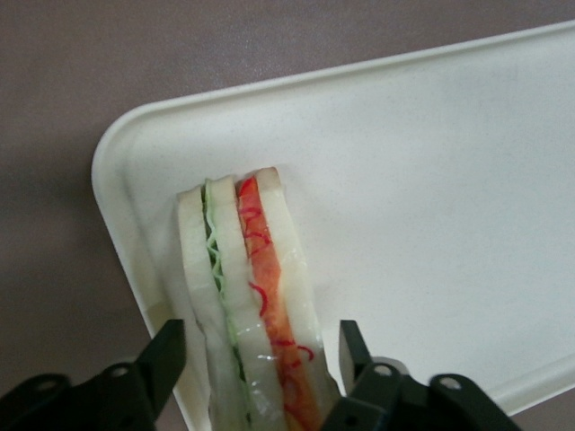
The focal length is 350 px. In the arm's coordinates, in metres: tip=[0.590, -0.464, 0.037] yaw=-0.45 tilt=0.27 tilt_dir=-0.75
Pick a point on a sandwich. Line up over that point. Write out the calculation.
Sandwich: at (252, 306)
Where the gripper would land: (264, 331)
Offset right in the image ~ -0.009 m
Offset up in the image ~ 0.027 m
Image right, in the arm's axes = (cos(yaw), sin(yaw)) = (cos(-0.45), sin(-0.45)) = (0.900, -0.435)
Image up, in the arm's axes = (-sin(yaw), cos(yaw)) = (0.435, 0.900)
Move = offset right * image right + offset up * image up = -0.009 * (0.900, -0.435) + 0.027 * (0.435, 0.900) = (0.004, 0.028) m
New position = tip + move = (0.590, -0.464) + (0.004, 0.028) = (0.594, -0.436) m
Length of the move = sqrt(0.004**2 + 0.028**2) = 0.028 m
Lined up before the move (within 0.02 m)? 0.028 >= 0.02, so no
